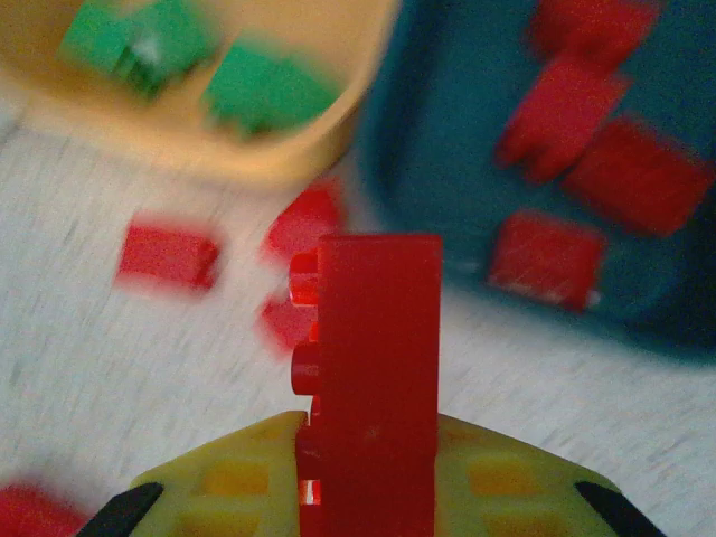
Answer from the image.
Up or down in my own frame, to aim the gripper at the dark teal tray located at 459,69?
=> Up
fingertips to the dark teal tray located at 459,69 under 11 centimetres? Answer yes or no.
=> No
